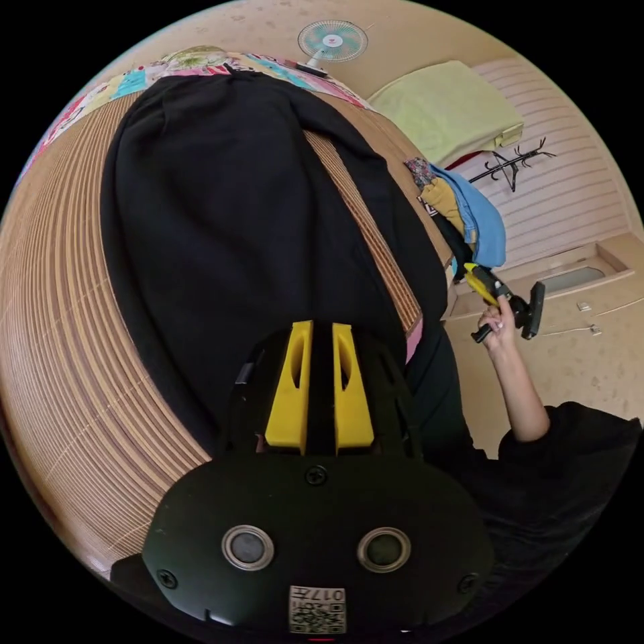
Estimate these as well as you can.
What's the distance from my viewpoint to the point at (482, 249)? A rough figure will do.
It's roughly 36 cm from the lens.
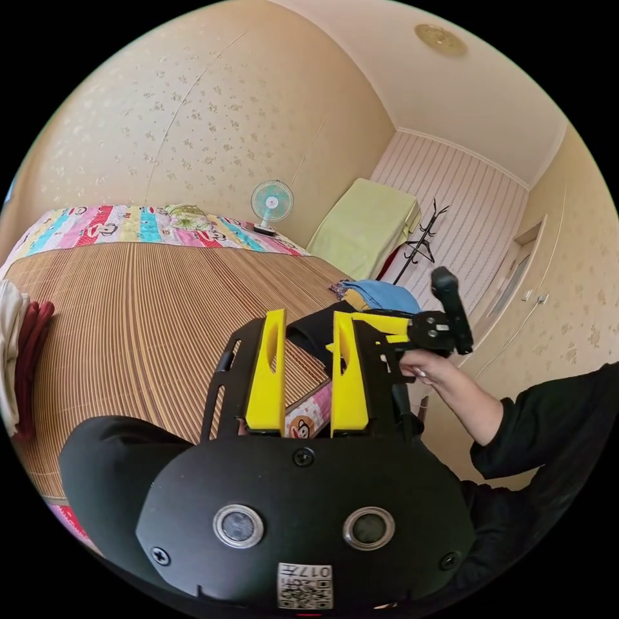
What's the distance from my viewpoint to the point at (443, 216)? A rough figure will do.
It's roughly 177 cm from the lens.
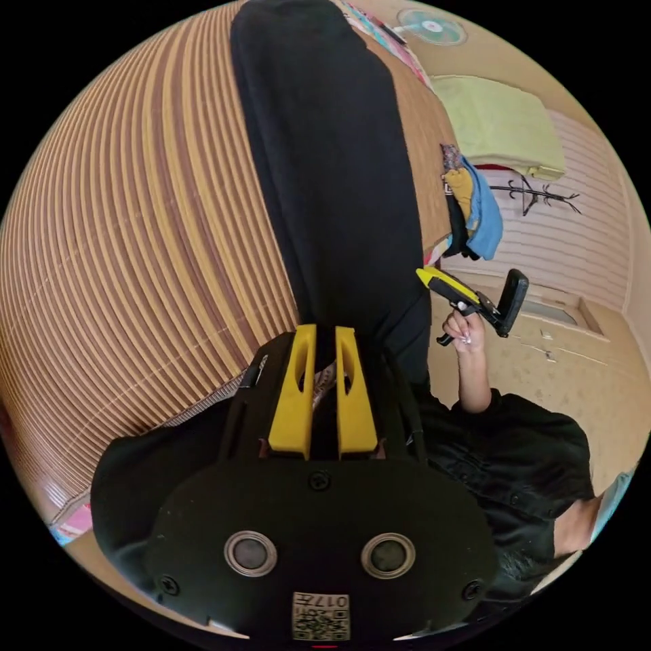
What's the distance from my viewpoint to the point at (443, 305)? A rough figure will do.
It's roughly 151 cm from the lens.
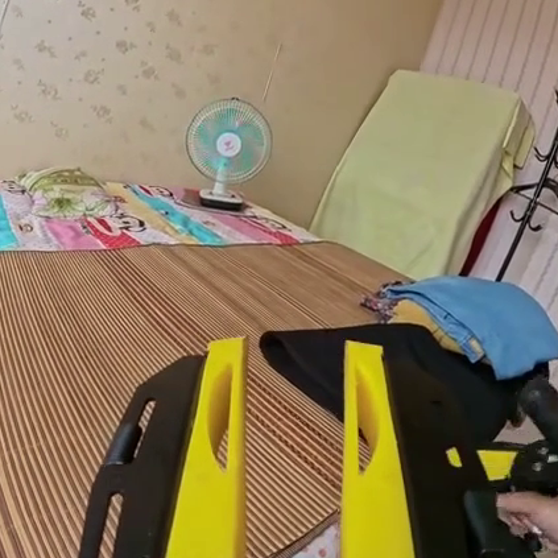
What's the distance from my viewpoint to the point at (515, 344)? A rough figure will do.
It's roughly 56 cm from the lens.
